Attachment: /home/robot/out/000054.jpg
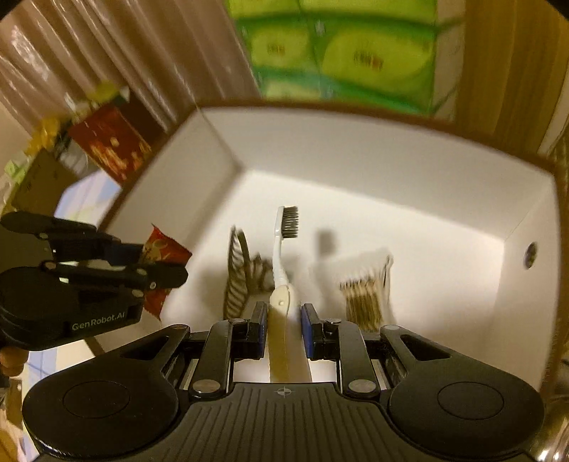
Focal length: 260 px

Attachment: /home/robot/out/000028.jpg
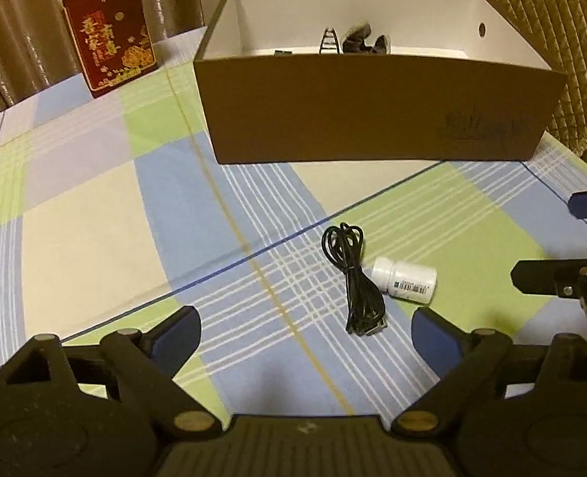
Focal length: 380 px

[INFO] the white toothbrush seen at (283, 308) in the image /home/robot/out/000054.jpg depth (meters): 0.138
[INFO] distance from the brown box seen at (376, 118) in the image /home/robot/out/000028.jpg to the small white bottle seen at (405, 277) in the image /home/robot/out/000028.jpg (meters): 0.145
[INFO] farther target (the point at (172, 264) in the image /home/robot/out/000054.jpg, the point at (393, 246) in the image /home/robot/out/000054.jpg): point at (393, 246) in the image /home/robot/out/000054.jpg
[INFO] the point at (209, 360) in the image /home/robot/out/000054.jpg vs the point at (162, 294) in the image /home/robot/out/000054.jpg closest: point at (209, 360) in the image /home/robot/out/000054.jpg
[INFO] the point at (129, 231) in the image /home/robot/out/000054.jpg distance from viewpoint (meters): 0.232
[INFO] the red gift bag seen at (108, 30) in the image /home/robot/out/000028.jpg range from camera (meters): 0.398
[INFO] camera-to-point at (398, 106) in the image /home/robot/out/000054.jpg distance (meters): 0.206
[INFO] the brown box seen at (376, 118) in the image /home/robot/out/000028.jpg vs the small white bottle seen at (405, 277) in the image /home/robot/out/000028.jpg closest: small white bottle
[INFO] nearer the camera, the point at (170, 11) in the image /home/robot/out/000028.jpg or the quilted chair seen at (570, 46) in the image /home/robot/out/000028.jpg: quilted chair seen at (570, 46) in the image /home/robot/out/000028.jpg
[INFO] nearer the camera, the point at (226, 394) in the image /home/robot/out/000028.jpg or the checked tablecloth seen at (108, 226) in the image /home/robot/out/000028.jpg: point at (226, 394) in the image /home/robot/out/000028.jpg
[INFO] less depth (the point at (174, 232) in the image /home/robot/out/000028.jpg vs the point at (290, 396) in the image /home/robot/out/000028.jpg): point at (290, 396) in the image /home/robot/out/000028.jpg
